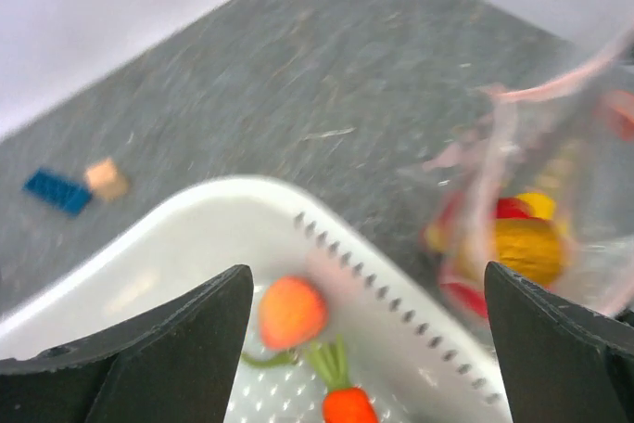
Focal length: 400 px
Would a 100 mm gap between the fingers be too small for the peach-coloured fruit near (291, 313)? no
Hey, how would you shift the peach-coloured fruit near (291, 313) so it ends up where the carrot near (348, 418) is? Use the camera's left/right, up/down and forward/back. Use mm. right by 52, down by 77, back by 34
